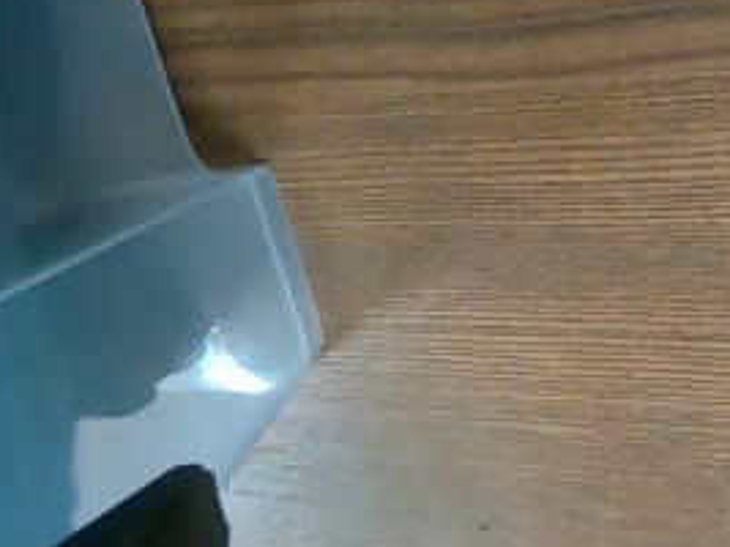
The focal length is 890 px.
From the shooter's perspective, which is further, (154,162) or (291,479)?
(291,479)

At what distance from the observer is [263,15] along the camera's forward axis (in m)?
0.237

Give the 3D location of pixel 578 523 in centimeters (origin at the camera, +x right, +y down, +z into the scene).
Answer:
(6.4, 7.5, 26.5)

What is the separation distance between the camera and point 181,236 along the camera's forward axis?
0.766 ft

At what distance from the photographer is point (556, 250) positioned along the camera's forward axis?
8.97 inches

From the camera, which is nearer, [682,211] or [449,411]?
[682,211]

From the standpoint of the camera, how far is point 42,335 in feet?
0.644

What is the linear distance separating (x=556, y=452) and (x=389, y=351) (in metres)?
0.057

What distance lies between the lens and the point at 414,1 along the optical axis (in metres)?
0.215

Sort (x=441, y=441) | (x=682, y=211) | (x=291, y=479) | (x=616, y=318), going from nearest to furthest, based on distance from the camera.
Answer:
(x=682, y=211)
(x=616, y=318)
(x=441, y=441)
(x=291, y=479)

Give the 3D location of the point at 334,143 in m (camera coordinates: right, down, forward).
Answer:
(-0.007, -0.035, 0.245)

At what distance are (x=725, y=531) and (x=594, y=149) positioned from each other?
0.118 m

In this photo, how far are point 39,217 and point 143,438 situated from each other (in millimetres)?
55

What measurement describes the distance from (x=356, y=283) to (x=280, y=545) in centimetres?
11.7

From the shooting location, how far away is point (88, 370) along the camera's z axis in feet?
0.677

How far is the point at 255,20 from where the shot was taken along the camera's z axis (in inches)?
9.40

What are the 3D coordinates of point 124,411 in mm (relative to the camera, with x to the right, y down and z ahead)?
(-51, 30, 214)

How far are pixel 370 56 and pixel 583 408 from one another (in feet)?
0.370

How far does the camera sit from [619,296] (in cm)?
22.6

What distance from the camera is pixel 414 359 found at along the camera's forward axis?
0.265m

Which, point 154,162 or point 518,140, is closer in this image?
point 518,140

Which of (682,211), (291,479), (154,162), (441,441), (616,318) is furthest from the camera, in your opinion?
(291,479)

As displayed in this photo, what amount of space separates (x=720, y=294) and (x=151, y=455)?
14.1 cm
